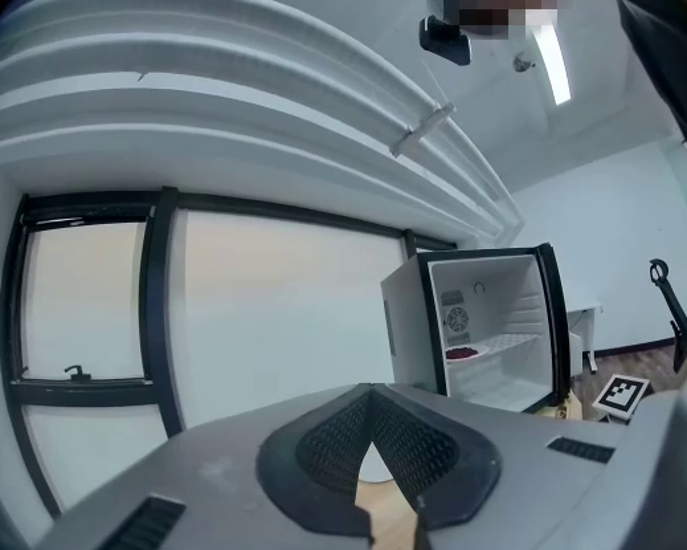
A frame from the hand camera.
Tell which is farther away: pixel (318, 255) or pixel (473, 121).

Pixel (473, 121) is further away.

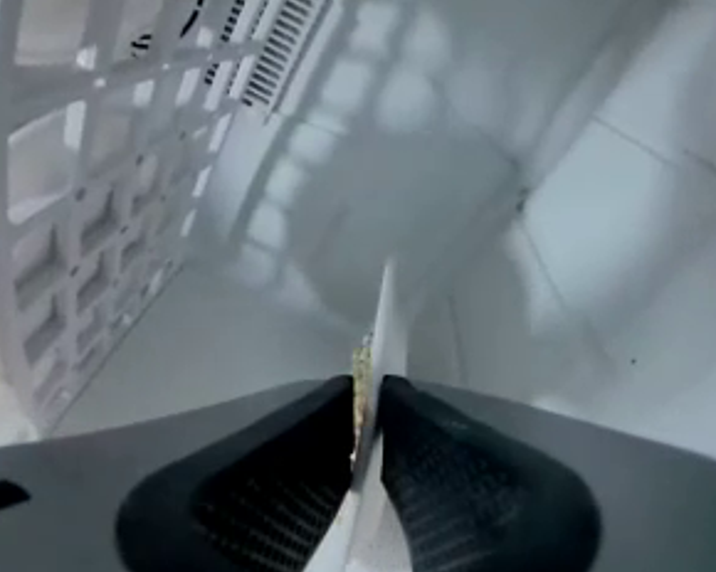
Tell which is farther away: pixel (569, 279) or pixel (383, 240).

Pixel (383, 240) is further away.

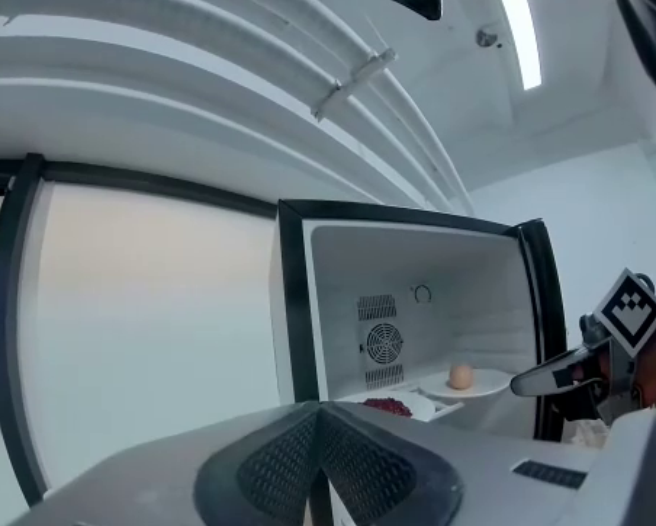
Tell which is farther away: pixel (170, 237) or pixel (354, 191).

Pixel (354, 191) is further away.

